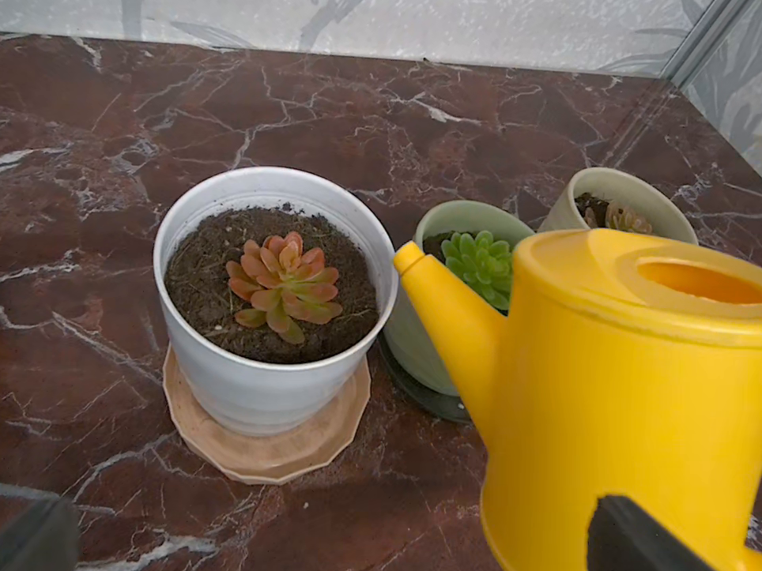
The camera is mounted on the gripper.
From the end effector fingertips to the succulent pot at pixel <269, 377> it is 15.0cm.
The lateral move that lines the hand up with the watering can at pixel <630, 394> is 9.8cm right.
The approach depth from the fingertips to the watering can at pixel <630, 394> is about 6.7cm.
